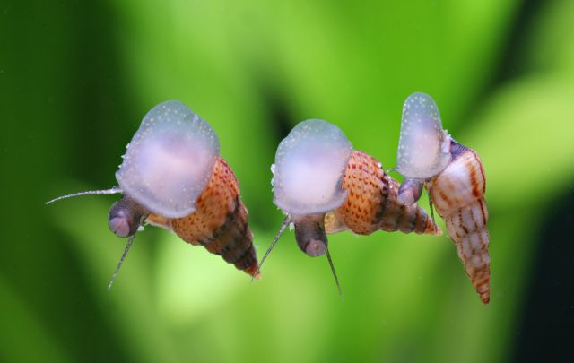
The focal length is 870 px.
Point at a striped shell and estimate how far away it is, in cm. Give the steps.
Location: (465, 213)
Edges: (453, 142), (485, 303)
Apparent size = sqrt((485 - 453)**2 + (303 - 142)**2) = 164 px
Physical size ~ 1.9 cm
Depth = focal length * physical size / apparent size = 870 * 1.9 / 164 = 10.1 cm
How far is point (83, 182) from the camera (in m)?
0.119
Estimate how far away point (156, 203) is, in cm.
8.9
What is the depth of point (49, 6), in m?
0.112
